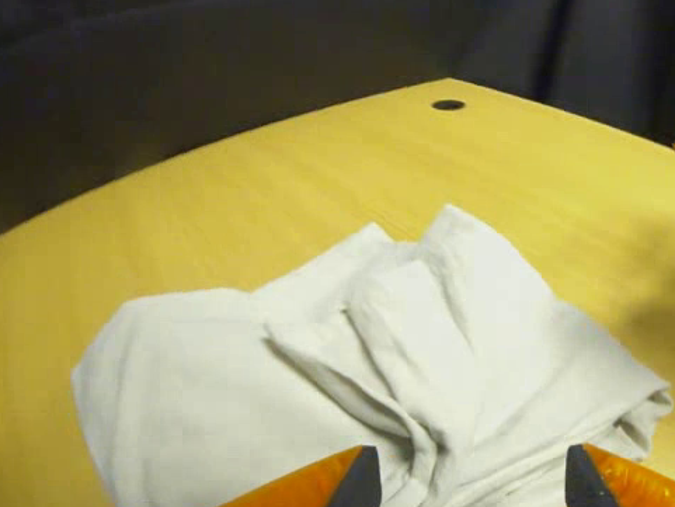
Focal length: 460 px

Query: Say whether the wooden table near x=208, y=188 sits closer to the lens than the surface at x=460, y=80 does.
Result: Yes.
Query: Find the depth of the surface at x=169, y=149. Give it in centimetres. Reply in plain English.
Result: The surface at x=169, y=149 sits 58.5cm from the camera.
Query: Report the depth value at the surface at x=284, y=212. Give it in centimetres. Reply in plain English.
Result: The camera sees the surface at x=284, y=212 at a depth of 44.2cm.
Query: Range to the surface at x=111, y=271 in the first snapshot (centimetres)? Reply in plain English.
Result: From the lens, the surface at x=111, y=271 in the first snapshot is about 40.4cm away.
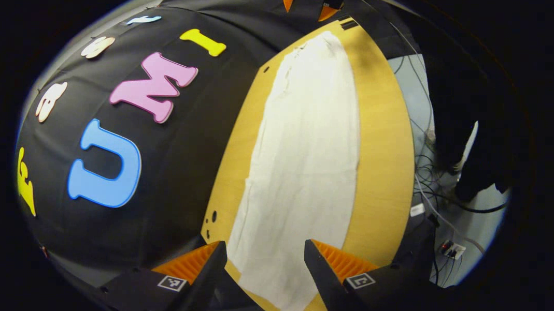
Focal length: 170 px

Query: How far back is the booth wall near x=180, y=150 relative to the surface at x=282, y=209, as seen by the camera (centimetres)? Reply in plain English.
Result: Along the depth axis, the booth wall near x=180, y=150 lies beyond the surface at x=282, y=209 by 27.9cm.
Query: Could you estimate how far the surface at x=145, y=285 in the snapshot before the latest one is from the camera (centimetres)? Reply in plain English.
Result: The surface at x=145, y=285 in the snapshot before the latest one is at a depth of 37.7cm.
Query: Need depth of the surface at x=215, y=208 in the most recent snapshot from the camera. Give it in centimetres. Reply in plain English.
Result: Measured from the camera, the surface at x=215, y=208 in the most recent snapshot is 65.2cm away.
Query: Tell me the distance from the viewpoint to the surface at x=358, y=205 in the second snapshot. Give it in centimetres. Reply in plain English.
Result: The surface at x=358, y=205 in the second snapshot has a depth from the camera of 21.9cm.
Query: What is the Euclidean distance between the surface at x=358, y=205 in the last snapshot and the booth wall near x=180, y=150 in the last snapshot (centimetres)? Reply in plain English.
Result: Measured point to point, the surface at x=358, y=205 in the last snapshot and the booth wall near x=180, y=150 in the last snapshot are 66.6cm apart.
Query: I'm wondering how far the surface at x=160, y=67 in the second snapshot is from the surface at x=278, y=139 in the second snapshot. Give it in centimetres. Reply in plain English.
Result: The surface at x=278, y=139 in the second snapshot and the surface at x=160, y=67 in the second snapshot are 69.2cm apart.
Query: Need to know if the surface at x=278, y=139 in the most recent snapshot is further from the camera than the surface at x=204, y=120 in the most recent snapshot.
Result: No.
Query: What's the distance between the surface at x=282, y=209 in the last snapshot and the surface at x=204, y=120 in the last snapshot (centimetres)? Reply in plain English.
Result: Going straight from the surface at x=282, y=209 in the last snapshot to the surface at x=204, y=120 in the last snapshot covers 59.5cm.
